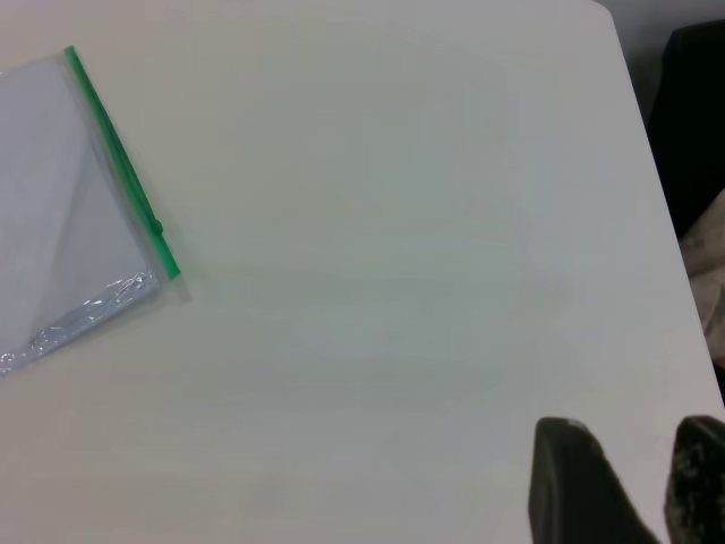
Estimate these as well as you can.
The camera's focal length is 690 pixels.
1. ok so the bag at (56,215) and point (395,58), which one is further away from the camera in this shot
point (395,58)
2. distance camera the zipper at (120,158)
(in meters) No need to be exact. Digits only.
0.61
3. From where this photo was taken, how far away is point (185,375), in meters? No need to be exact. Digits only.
0.51
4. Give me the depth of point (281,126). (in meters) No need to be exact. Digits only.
0.64
